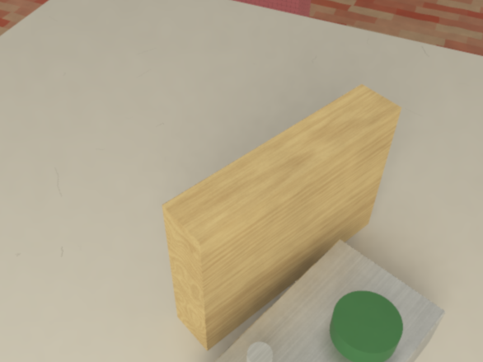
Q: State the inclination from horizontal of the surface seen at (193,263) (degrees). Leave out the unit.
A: 90
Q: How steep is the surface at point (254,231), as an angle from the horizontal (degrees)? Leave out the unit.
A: 90
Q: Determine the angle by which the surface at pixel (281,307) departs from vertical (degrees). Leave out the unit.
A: 90
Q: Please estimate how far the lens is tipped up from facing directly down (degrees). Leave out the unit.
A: 43
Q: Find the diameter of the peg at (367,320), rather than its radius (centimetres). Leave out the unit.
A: 3.1
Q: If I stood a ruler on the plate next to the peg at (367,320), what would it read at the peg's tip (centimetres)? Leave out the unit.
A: 1.1
